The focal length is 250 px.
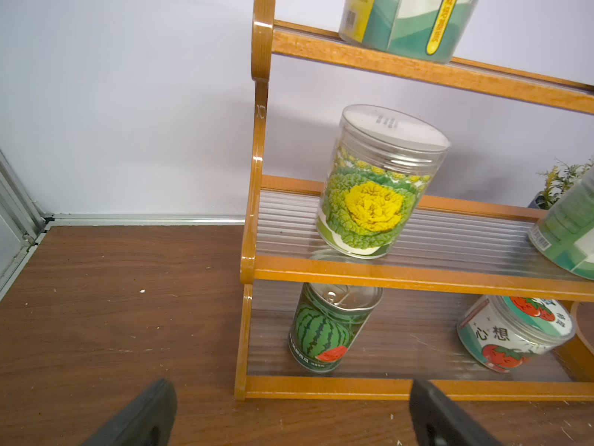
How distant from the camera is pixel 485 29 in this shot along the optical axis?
15.72 inches

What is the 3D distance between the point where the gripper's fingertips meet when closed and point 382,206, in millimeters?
143

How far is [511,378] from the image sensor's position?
32.5 centimetres

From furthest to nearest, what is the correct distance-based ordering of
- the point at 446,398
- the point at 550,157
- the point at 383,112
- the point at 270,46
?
the point at 550,157 → the point at 383,112 → the point at 270,46 → the point at 446,398

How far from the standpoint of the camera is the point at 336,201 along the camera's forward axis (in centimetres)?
21.3

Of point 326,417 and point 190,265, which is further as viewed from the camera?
point 190,265

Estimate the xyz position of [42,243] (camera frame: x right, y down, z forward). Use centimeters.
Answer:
(-40.3, 3.1, 38.1)

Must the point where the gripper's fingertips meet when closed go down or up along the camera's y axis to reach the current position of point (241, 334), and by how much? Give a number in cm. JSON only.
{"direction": "down", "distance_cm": 6.2}

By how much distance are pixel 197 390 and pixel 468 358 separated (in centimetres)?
35.2

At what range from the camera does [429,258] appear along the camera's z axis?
249 millimetres

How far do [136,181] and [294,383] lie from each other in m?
0.397

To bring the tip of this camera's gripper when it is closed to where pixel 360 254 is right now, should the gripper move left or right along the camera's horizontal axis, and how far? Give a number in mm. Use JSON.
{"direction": "right", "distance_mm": 59}

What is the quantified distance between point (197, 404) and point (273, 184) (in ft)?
0.792

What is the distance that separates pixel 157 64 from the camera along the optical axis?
13.61 inches

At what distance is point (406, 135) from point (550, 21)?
434 mm

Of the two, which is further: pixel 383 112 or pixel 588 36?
pixel 588 36

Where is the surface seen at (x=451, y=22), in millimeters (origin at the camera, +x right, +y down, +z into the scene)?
(87, -105, 152)

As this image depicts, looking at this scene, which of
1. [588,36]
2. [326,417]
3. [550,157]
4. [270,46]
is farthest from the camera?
[550,157]

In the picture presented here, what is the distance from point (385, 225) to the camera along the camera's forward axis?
0.207 m

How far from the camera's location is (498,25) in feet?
1.313

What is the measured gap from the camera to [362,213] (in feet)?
0.664

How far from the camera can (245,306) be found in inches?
11.69

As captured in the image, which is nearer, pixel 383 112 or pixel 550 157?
pixel 383 112

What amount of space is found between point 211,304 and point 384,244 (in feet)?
0.825

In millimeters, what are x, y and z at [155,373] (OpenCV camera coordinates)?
(-164, 162, 272)

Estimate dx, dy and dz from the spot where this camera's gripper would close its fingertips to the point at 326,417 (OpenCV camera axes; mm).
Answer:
(36, 145, 174)

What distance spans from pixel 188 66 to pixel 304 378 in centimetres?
40.4
